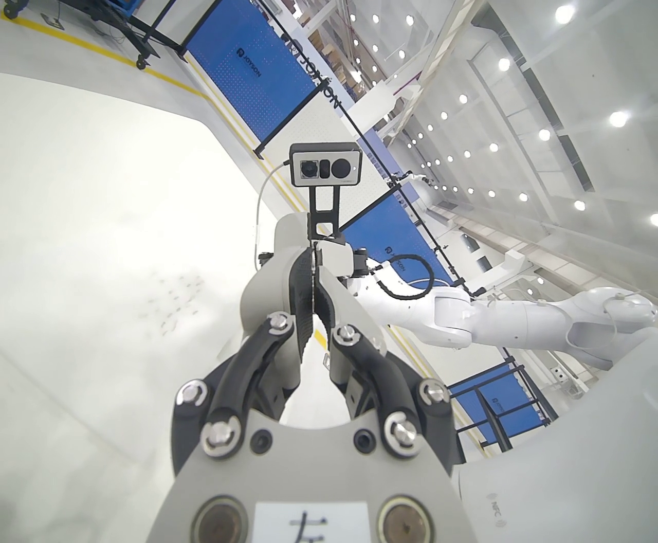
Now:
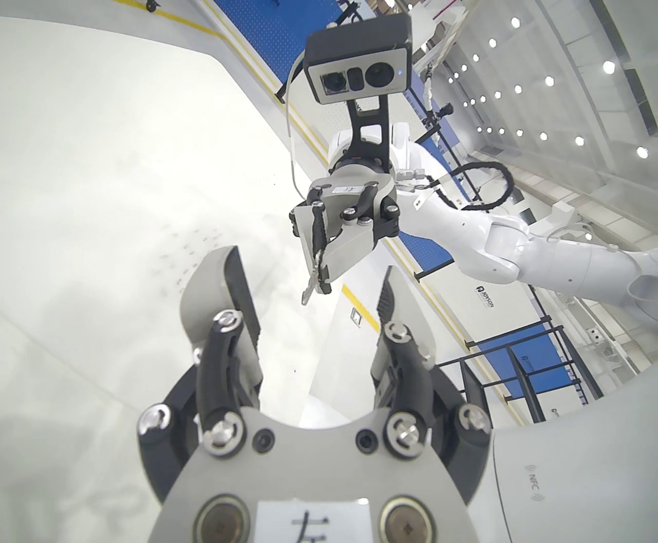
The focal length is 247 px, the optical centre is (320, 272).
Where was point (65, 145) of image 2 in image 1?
[66, 198]
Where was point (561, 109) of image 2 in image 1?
[505, 171]
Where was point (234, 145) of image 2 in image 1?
[217, 200]
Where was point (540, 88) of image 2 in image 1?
[486, 153]
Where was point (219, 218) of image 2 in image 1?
[202, 265]
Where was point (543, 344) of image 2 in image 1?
[509, 384]
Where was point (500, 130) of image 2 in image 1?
[454, 188]
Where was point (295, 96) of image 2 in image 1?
[271, 152]
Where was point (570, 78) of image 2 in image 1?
[511, 144]
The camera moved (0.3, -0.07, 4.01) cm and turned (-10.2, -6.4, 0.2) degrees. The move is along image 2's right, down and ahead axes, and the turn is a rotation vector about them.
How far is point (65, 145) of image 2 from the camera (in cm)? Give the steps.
Same point in image 1: (66, 198)
Lens distortion: too large to triangulate
Depth ≈ 22.5 cm
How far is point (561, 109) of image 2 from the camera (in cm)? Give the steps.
Same point in image 1: (505, 171)
Lens distortion: too large to triangulate
Depth ≈ 441.5 cm
